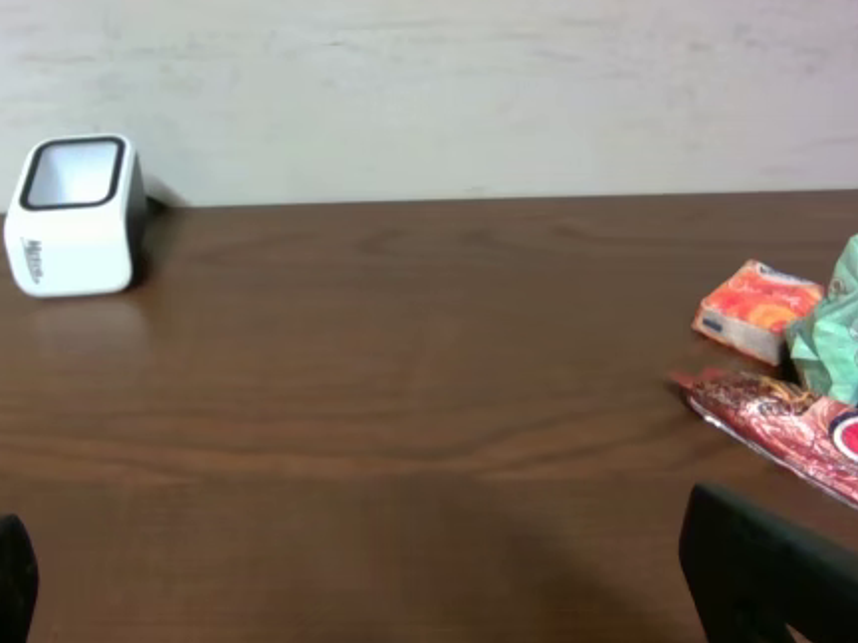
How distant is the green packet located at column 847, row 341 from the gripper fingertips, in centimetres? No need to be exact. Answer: Looks like 35 cm.
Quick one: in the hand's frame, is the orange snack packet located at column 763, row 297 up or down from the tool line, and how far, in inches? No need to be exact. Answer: Go 3 in down.
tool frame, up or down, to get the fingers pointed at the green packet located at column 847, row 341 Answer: Move down.
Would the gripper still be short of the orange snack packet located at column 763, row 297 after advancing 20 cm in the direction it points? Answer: yep
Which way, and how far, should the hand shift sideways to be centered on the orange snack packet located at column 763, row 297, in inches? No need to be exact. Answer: Best guess: 10 in right.
